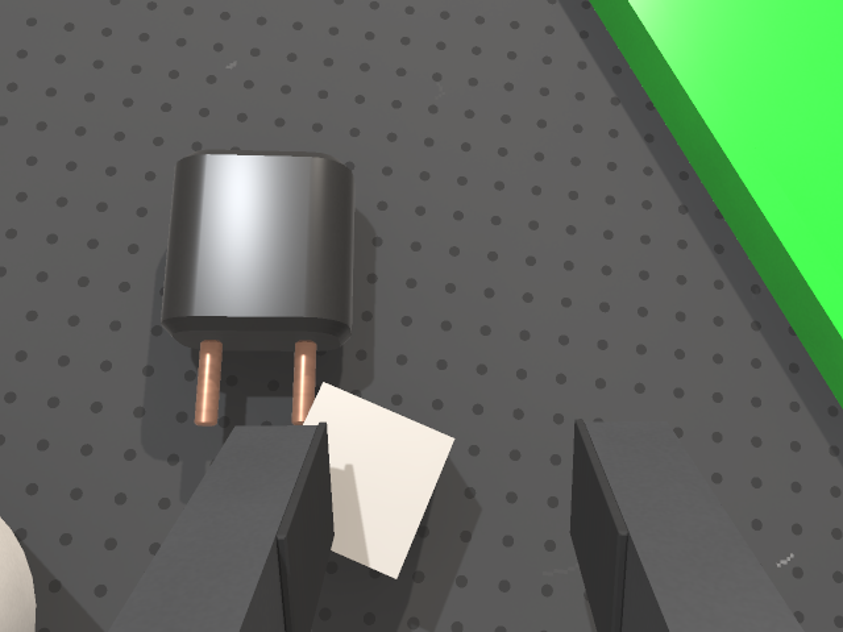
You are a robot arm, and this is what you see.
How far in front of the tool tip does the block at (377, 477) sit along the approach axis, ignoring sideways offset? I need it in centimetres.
Looks like 0.7 centimetres.
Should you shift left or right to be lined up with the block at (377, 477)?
Looks like left.
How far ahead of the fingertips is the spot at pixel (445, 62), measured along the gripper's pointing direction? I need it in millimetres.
85 millimetres.
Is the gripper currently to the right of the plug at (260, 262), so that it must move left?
Yes
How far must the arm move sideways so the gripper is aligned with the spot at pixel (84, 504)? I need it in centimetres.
Something like 7.5 centimetres left.
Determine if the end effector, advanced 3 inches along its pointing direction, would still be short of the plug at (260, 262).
No
